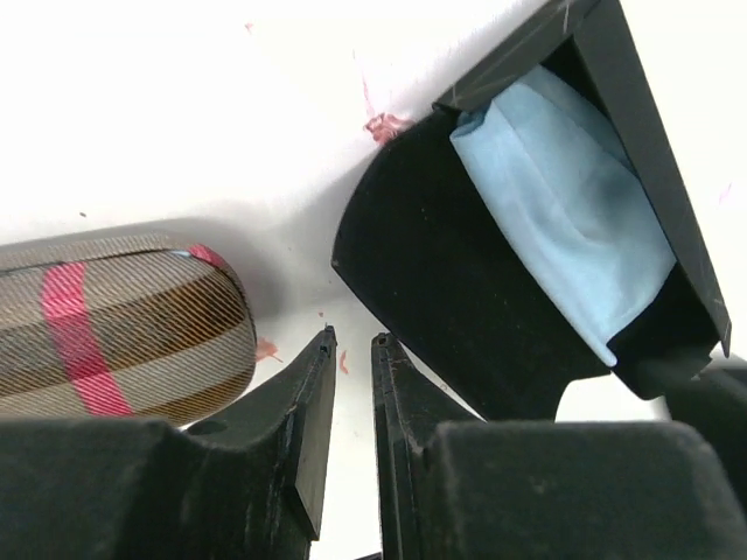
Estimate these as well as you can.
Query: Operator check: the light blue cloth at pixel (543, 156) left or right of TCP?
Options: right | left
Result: right
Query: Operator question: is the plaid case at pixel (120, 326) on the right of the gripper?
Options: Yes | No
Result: No
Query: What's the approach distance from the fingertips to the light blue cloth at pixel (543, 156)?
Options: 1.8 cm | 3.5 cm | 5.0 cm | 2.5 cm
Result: 5.0 cm
